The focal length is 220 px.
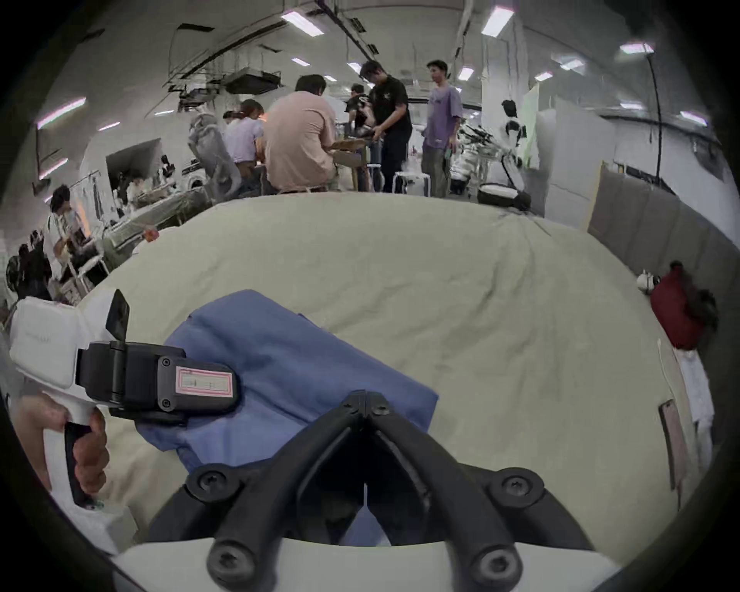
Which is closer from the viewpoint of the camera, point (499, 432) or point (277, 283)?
point (499, 432)

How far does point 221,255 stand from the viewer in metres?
0.446

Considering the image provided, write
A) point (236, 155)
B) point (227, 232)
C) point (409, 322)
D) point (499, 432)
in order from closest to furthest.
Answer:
1. point (499, 432)
2. point (409, 322)
3. point (227, 232)
4. point (236, 155)

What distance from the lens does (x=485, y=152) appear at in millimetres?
2594

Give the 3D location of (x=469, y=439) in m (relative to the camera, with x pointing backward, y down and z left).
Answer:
(-0.155, 0.126, -0.088)

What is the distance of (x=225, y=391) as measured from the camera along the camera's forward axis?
160mm

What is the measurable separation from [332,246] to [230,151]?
1670 millimetres

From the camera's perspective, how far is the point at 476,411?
175 mm

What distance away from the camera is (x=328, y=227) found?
539 mm

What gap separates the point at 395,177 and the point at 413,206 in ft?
4.444

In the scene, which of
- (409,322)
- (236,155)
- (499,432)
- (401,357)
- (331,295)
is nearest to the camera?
(499,432)

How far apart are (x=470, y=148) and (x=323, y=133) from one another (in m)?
2.960

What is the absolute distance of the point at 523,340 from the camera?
0.784 ft

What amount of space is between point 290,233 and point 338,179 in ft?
4.704

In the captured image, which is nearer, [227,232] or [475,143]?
[227,232]

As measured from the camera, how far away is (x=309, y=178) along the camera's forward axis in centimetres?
119.6

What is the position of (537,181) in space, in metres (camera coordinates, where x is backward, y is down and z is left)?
(-2.263, -1.651, -2.419)

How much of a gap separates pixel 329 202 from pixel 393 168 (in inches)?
48.11

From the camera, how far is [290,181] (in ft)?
3.869

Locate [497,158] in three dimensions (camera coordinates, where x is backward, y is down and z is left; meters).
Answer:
(-2.230, -1.848, -1.711)

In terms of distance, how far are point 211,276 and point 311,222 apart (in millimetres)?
310

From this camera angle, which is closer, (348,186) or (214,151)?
(214,151)

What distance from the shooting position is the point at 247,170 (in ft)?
4.473
